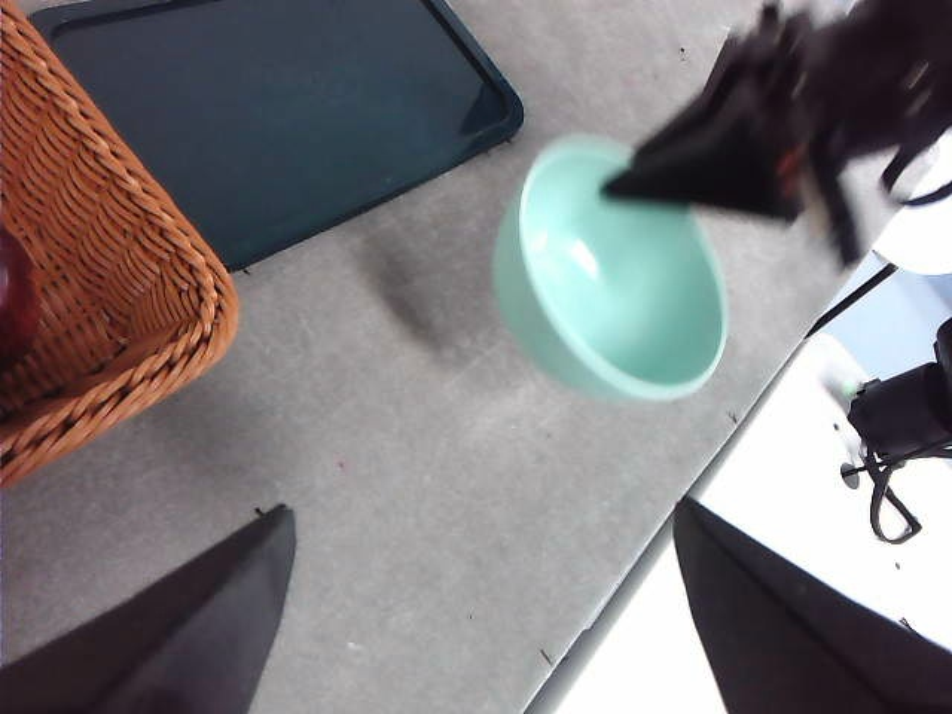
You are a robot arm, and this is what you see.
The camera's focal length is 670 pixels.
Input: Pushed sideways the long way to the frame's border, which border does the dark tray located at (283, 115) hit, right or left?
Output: right
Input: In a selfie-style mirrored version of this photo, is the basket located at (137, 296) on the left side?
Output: no
